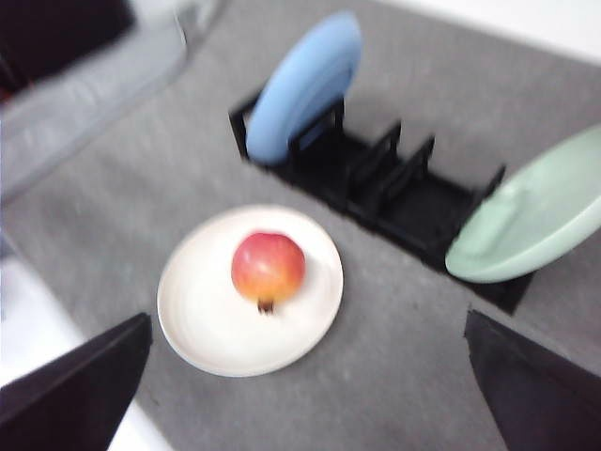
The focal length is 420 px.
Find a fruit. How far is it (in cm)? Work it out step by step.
Position in the image: (268, 267)
Endpoints: (239, 244), (297, 293)
Size in the image = sqrt((297 - 239)^2 + (293 - 244)^2) = 76 px
True size ≈ 8.0 cm
Depth = focal length * true size / size in the image = 420 * 8.0 / 76 = 44.2 cm
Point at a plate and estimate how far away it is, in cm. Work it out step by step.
Position in the image: (202, 329)
Endpoints: (158, 291), (342, 291)
Size in the image = 342 - 158 = 184 px
True size ≈ 20.3 cm
Depth = focal length * true size / size in the image = 420 * 20.3 / 184 = 46.3 cm
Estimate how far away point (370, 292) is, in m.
0.47
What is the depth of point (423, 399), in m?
0.39
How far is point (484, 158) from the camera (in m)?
0.58
